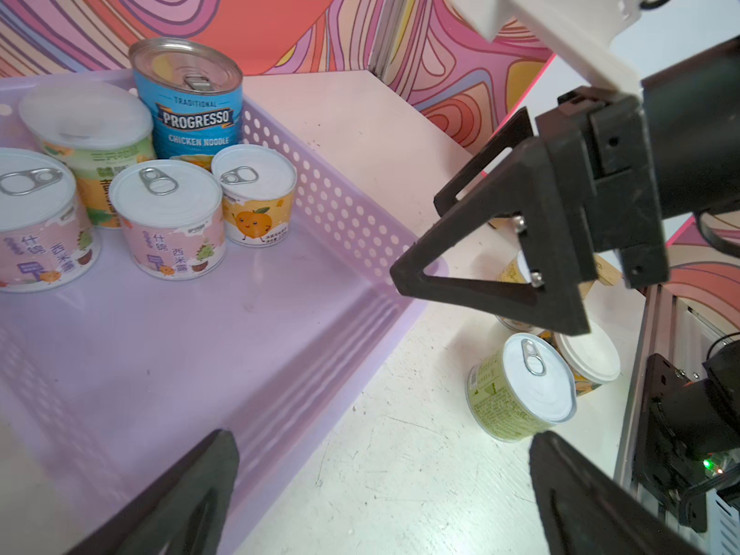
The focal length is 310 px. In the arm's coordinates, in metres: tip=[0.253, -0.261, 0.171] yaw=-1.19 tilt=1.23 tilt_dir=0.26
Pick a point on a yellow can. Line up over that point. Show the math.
Yellow can: pixel (521, 384)
Going straight down, the gripper lands at: (306, 515)
Gap right in the image ≈ 0.153 m
Gap up in the image ≈ 0.081 m
Image right, in the arm's axes = (cos(yaw), sin(yaw)) = (cos(-1.19), sin(-1.19)) = (0.372, -0.928)
Image up, in the arm's axes = (-sin(yaw), cos(yaw)) = (0.928, 0.372)
Move = gap right × image right + gap up × image up = 0.153 × (0.372, -0.928) + 0.081 × (0.928, 0.372) = (0.132, -0.112) m
New position = tip + move = (0.253, -0.261) + (0.132, -0.112) = (0.385, -0.373) m
Length of the move = √(0.132² + (-0.112)²) = 0.173 m
Lined up before moving (within 0.02 m)? 0.173 ≥ 0.02, so no
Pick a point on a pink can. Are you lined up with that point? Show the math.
Pink can: pixel (36, 255)
Going straight down, the gripper lands at: (306, 515)
Gap right in the image ≈ -0.208 m
Gap up in the image ≈ 0.122 m
Image right, in the arm's axes = (cos(yaw), sin(yaw)) = (cos(-1.19), sin(-1.19)) = (0.372, -0.928)
Image up, in the arm's axes = (-sin(yaw), cos(yaw)) = (0.928, 0.372)
Move = gap right × image right + gap up × image up = -0.208 × (0.372, -0.928) + 0.122 × (0.928, 0.372) = (0.036, 0.238) m
New position = tip + move = (0.253, -0.261) + (0.036, 0.238) = (0.289, -0.023) m
Length of the move = √(0.036² + 0.238²) = 0.241 m
Lined up (within 0.02 m)? 0.241 ≥ 0.02, so no
